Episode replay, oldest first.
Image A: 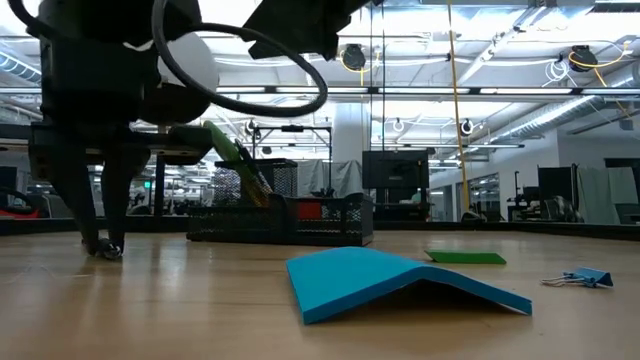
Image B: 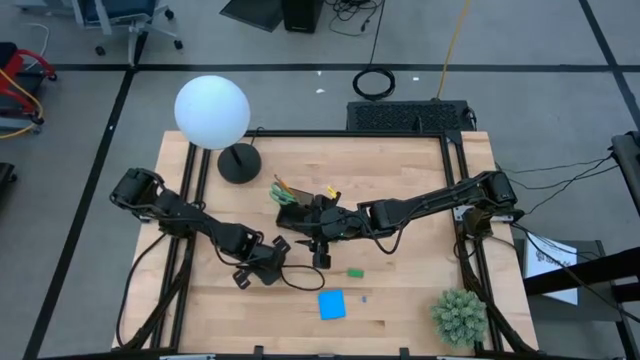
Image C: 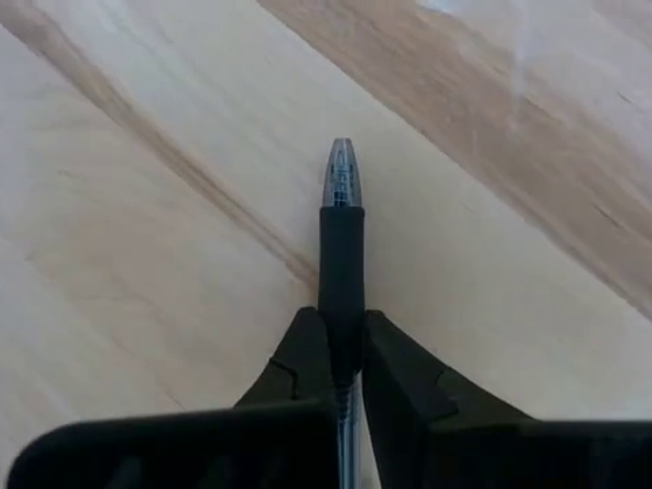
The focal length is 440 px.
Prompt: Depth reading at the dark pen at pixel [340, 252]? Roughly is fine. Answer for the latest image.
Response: From the lens, the dark pen at pixel [340, 252] is about 102 mm away.

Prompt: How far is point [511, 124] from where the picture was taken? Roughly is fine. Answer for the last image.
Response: Point [511, 124] has a depth from the camera of 107 mm.

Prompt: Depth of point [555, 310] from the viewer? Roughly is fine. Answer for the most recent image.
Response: Relative to the camera, point [555, 310] sits at a depth of 108 mm.

